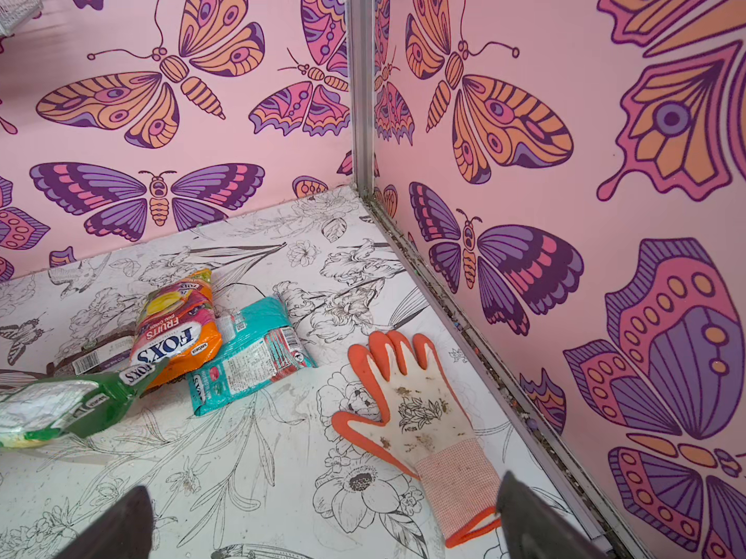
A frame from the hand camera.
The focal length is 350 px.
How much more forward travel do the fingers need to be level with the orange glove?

22.1 cm

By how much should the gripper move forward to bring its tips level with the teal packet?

30.2 cm

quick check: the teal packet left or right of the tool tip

Left

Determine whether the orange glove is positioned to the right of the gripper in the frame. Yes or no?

Yes

